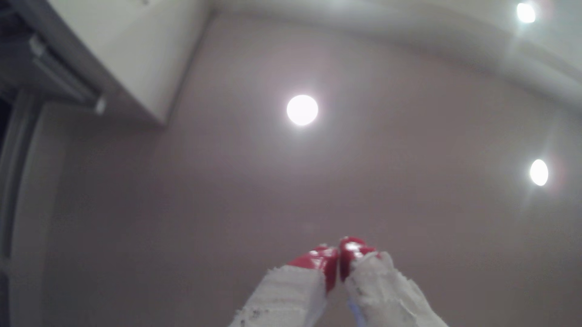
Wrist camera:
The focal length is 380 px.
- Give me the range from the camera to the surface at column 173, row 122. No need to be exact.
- I'd say 75 cm.
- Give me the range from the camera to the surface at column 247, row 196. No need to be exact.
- I'd say 73 cm.
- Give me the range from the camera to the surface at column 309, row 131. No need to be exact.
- I'd say 76 cm.
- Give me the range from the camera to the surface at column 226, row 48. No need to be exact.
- I'd say 79 cm.
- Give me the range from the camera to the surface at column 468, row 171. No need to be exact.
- I'd say 76 cm.
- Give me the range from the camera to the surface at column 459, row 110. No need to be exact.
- I'd say 79 cm.
